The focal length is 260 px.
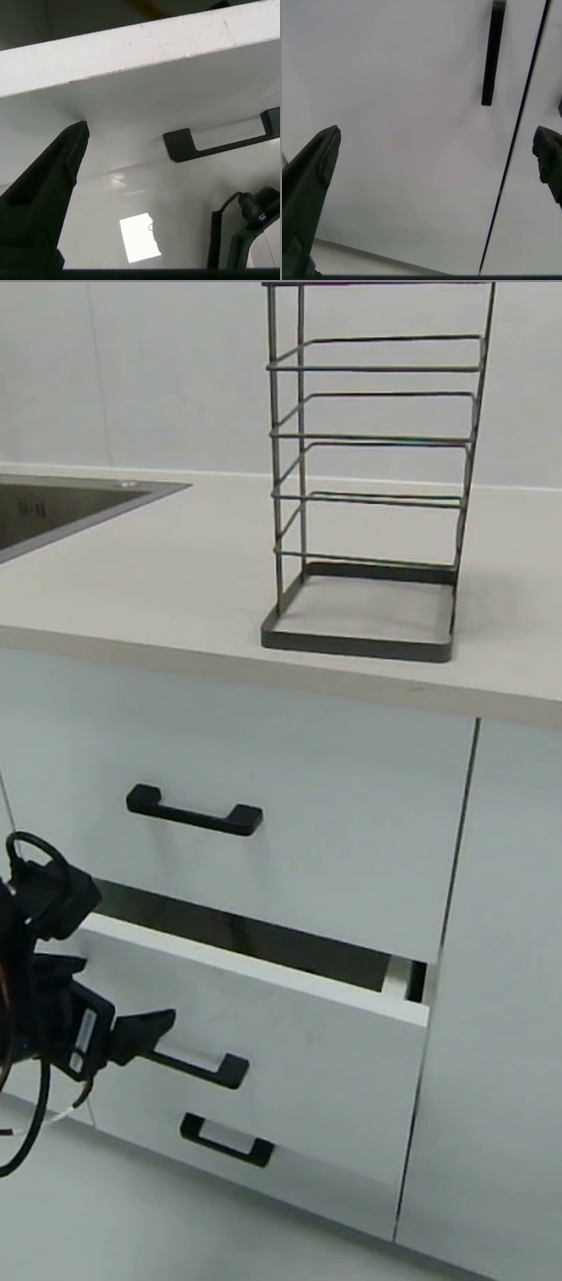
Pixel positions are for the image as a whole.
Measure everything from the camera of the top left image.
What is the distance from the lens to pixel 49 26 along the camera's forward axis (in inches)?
12.48

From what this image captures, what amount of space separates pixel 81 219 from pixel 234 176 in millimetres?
368

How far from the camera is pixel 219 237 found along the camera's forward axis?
0.470m

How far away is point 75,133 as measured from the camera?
118 millimetres

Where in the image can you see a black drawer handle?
[231, 146]

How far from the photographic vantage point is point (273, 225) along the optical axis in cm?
36.2

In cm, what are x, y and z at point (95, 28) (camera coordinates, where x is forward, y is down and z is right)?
(31.6, -13.5, -5.3)

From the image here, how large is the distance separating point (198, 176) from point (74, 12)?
1.394 feet

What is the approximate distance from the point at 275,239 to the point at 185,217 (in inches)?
9.78

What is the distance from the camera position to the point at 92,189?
594 mm

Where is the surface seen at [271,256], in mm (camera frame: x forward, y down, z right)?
(347, 171, 192)

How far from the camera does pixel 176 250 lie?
57.0cm

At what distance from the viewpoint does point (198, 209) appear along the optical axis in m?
0.582

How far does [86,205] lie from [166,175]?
0.192 meters

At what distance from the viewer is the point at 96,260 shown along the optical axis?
22.23 inches
